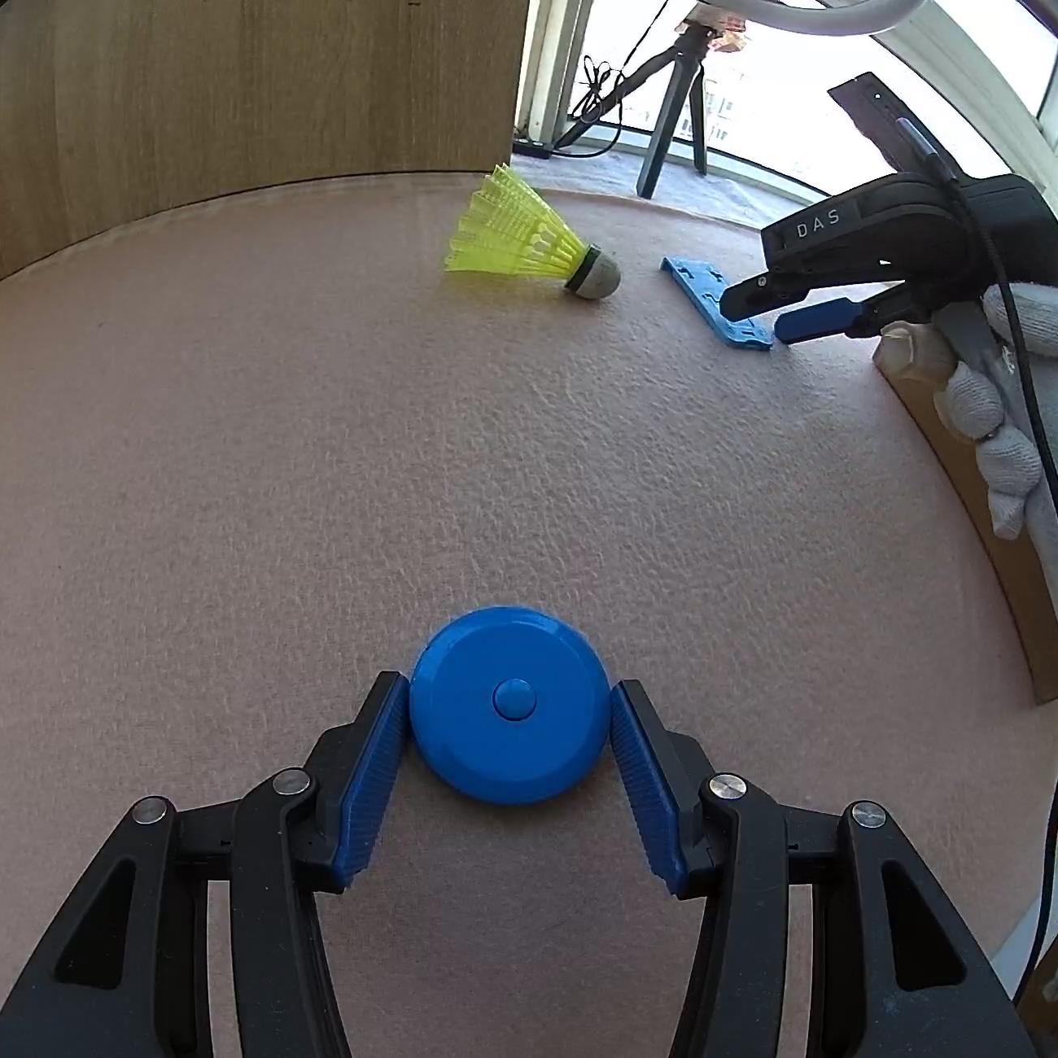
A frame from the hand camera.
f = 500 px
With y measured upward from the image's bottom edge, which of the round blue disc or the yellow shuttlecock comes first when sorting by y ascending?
The round blue disc
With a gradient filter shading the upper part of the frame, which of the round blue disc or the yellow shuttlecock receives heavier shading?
The yellow shuttlecock
